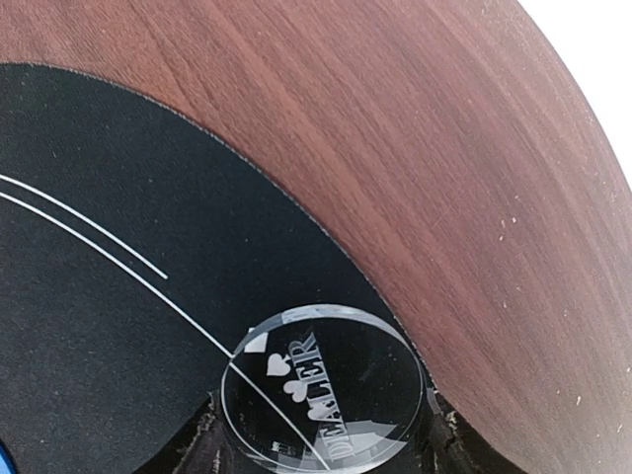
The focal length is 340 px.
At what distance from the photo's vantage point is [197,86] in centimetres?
10.7

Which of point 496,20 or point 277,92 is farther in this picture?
point 496,20

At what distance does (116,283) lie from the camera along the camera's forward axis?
0.093 m

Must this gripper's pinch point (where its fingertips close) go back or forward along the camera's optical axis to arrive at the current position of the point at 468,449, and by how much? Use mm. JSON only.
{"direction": "back", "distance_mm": 34}

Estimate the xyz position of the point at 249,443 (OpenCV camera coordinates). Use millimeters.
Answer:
(-20, 58, 79)

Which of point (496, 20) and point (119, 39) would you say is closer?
point (119, 39)

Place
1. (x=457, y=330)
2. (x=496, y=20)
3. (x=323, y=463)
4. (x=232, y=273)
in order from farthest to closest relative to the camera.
(x=496, y=20), (x=457, y=330), (x=232, y=273), (x=323, y=463)

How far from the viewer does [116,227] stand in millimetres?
95

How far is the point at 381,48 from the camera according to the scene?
129mm

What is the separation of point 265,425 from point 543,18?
0.295 metres

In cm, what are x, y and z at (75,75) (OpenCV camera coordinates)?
(-9.2, -5.9, 9.2)

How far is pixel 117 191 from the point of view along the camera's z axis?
0.096 m

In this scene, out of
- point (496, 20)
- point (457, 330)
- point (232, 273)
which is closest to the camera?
point (232, 273)

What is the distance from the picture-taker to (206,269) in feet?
0.335

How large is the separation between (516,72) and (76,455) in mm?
277

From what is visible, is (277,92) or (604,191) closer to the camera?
(277,92)

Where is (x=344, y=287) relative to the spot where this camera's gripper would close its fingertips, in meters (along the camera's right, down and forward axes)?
(0.006, -0.036, 0.022)

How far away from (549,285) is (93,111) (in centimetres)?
21.9

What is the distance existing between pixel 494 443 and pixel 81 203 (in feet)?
0.684

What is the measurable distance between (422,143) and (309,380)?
99 mm

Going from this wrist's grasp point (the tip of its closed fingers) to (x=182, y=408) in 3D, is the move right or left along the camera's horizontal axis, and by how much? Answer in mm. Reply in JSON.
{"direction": "left", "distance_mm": 48}

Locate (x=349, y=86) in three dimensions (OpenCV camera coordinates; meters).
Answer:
(0.011, -0.058, 0.123)

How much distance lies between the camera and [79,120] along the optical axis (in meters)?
0.093

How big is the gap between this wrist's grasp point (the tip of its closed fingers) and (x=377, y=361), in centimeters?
2.3

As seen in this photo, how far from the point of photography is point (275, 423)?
0.276 feet

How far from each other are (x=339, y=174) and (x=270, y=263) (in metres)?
0.040

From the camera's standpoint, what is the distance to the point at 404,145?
12.7 cm
